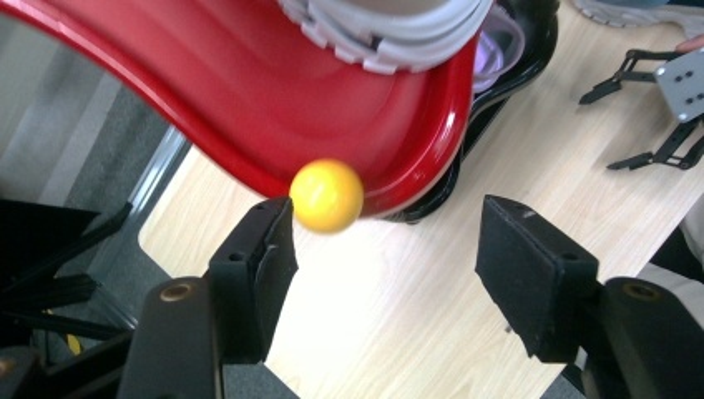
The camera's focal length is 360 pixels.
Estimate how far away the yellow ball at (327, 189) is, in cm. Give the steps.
True size ≈ 3.1 cm
Endpoints: (327, 158), (327, 233)
Apparent size = 233 - 158 = 75 px
Distance from the camera = focal length · true size / apparent size = 360 · 3.1 / 75 = 14.9 cm
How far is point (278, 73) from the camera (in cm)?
16.8
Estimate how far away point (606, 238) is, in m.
0.421
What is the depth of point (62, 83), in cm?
126.7
